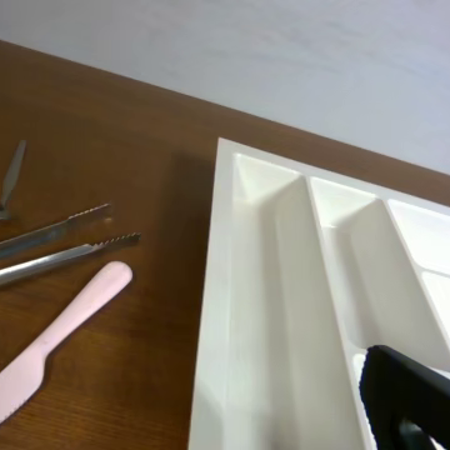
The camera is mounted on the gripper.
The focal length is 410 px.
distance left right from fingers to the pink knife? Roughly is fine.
Just about 3 inches to the left.
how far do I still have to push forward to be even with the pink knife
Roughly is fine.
Around 4 inches forward.
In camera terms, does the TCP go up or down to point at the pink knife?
Needs to go down.
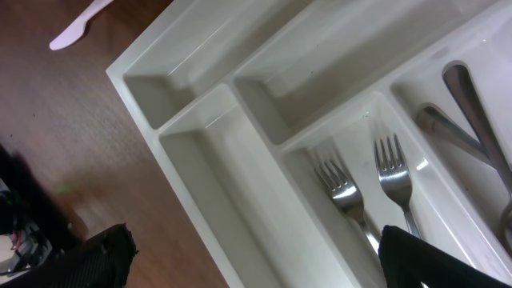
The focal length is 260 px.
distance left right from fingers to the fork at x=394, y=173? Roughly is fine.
Just about 5 inches to the right.
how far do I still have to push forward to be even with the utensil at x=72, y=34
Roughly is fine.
Around 13 inches forward.
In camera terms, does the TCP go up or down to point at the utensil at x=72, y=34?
Needs to go up.
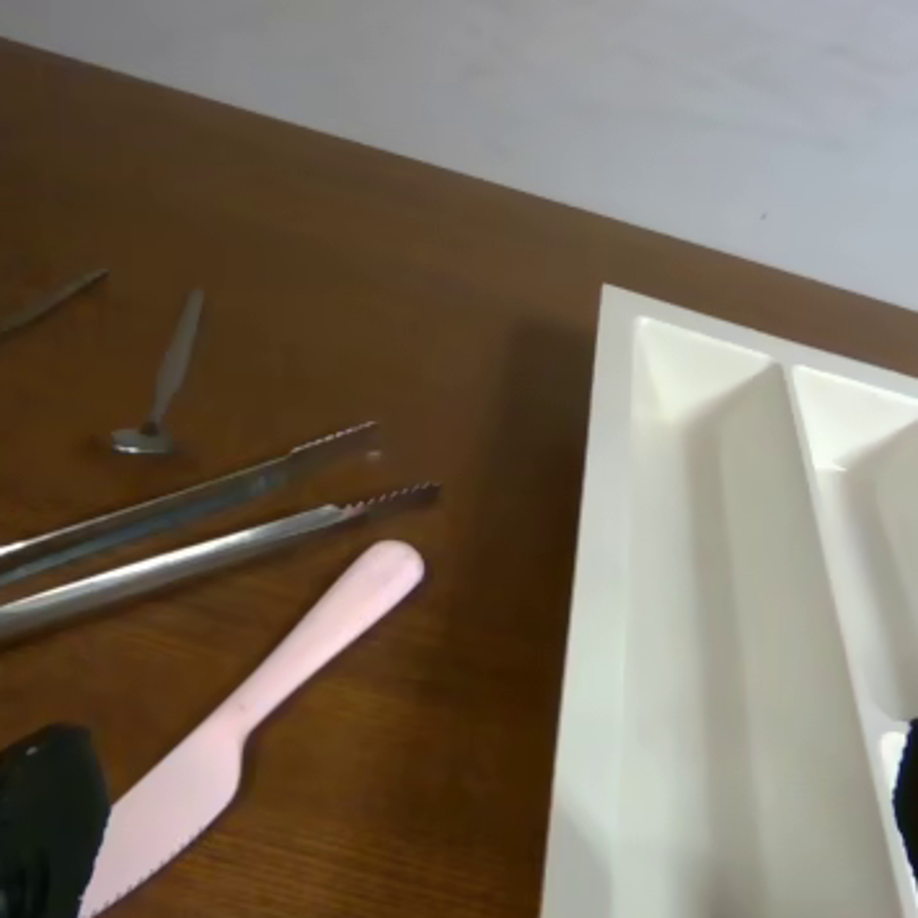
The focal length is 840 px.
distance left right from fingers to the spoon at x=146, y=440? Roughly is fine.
Just about 5 inches to the left.
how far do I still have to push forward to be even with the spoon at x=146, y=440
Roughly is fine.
Around 9 inches forward.
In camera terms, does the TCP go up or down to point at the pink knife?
Needs to go down.
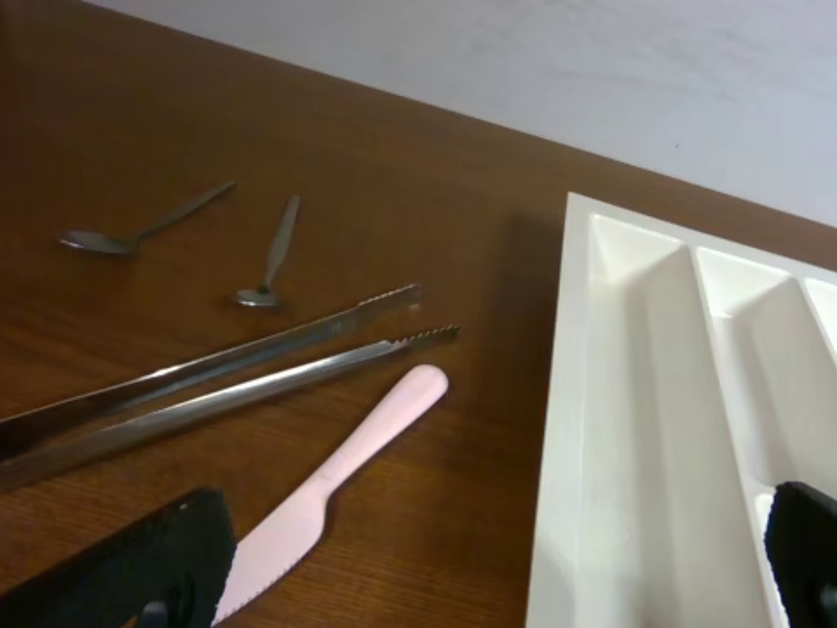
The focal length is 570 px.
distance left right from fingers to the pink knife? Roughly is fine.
Just about 3 inches to the left.
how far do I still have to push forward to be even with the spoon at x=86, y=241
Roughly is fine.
Around 9 inches forward.
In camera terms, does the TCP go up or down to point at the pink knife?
Needs to go down.
